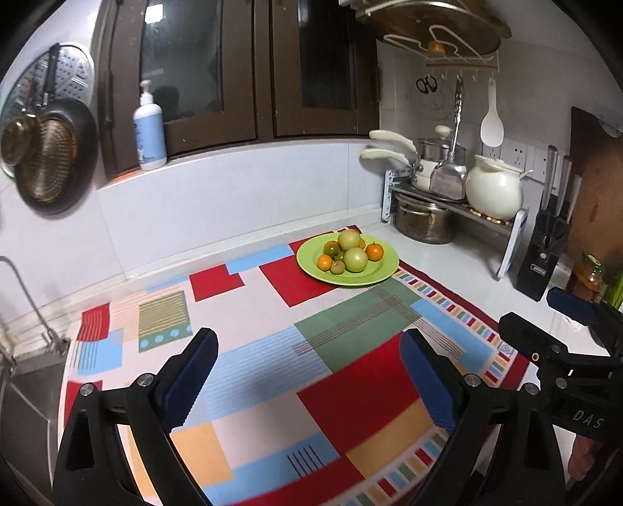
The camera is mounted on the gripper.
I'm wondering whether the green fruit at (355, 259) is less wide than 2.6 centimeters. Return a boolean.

false

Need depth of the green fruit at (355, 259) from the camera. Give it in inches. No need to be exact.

18 inches

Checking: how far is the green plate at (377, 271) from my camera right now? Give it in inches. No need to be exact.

18 inches

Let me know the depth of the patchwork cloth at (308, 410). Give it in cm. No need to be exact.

25 centimeters

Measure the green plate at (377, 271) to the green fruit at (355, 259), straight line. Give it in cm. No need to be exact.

5 centimeters

